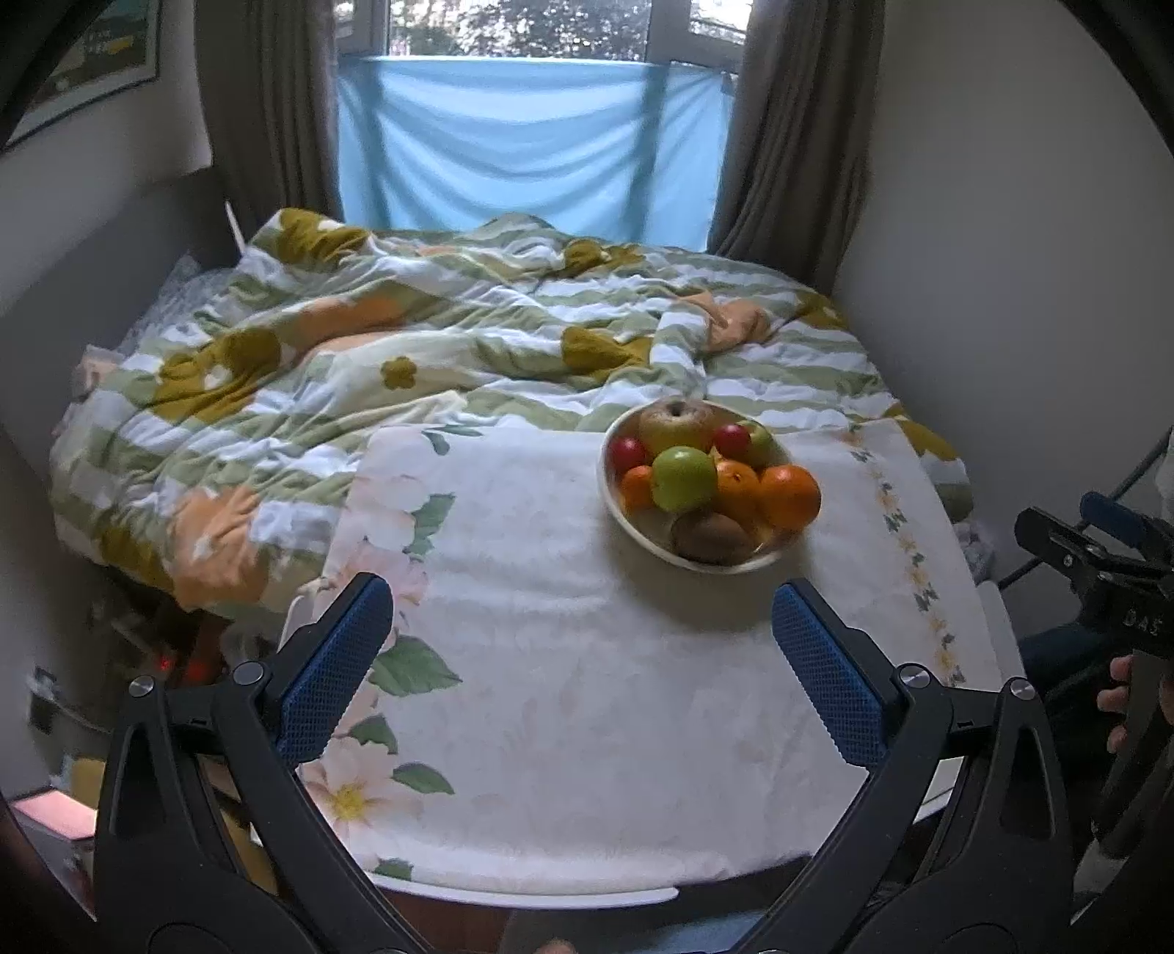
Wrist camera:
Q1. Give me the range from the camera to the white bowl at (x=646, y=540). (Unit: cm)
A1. The white bowl at (x=646, y=540) sits about 33.9 cm away.

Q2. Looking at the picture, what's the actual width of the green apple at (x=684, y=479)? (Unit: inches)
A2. Somewhere near 2.1 in.

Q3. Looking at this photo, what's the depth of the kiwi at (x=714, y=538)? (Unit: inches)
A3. About 13.0 in from the camera.

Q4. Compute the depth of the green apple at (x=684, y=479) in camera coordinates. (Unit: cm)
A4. Roughly 33.7 cm from the viewpoint.

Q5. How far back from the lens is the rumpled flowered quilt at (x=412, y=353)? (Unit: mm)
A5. Roughly 756 mm.

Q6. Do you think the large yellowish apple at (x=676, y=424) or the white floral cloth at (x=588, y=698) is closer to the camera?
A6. The nearer one is the white floral cloth.

